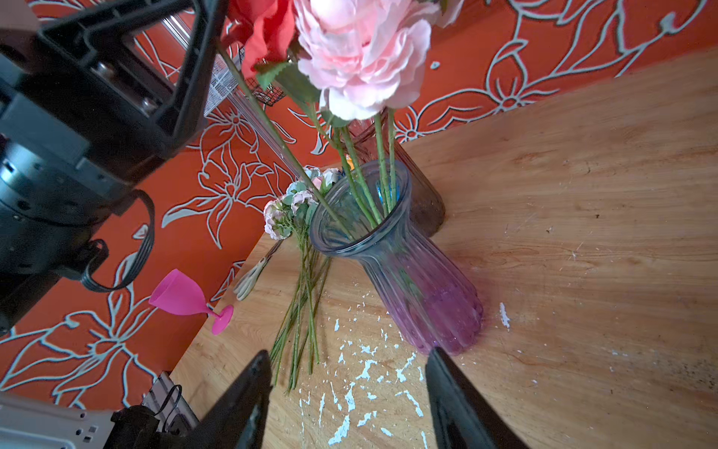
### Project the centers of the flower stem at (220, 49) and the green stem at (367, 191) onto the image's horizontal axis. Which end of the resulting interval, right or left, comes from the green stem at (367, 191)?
right

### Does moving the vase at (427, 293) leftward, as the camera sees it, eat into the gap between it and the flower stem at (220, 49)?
yes

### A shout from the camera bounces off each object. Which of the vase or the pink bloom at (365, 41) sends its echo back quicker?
the pink bloom

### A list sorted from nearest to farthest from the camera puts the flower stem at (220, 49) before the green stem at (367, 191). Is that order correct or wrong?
correct

